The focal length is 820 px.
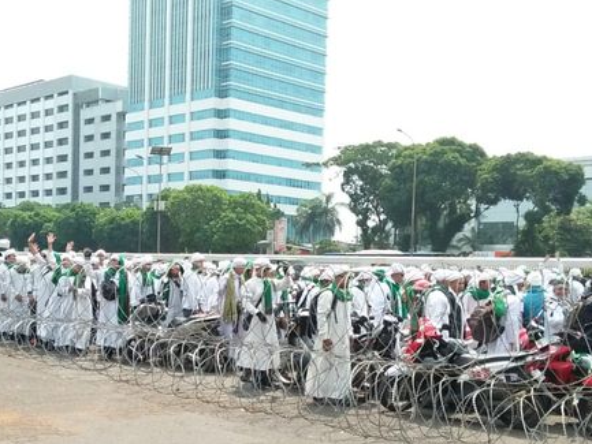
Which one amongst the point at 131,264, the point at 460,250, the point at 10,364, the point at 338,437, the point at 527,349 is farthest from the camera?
the point at 460,250

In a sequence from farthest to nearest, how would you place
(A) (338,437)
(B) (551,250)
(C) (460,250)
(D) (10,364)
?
(C) (460,250), (B) (551,250), (D) (10,364), (A) (338,437)

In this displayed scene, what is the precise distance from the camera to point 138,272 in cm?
1535

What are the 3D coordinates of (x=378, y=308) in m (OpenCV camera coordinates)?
(1.29, 1.36, 12.93)

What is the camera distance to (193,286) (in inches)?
588

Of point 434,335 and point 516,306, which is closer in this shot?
point 434,335

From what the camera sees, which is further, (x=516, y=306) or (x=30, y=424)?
(x=516, y=306)

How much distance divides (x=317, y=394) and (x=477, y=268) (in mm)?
7712

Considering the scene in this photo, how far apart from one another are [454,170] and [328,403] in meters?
46.7

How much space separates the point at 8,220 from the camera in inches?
2969

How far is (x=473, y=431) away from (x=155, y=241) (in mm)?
58017

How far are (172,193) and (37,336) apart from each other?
51619 mm

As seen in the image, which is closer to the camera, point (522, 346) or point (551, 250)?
point (522, 346)

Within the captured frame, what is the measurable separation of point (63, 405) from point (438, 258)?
41.0 feet

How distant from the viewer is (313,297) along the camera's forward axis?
10852 mm

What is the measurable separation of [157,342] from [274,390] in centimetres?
169

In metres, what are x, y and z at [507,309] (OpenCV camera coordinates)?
(2.89, 1.21, 11.38)

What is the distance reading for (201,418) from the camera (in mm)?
8946

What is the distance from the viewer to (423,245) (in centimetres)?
5861

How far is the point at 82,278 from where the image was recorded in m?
14.8

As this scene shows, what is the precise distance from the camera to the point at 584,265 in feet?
58.6

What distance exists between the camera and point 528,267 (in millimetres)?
17387

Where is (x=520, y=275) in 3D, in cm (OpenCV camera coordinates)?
(358, 86, 1337)
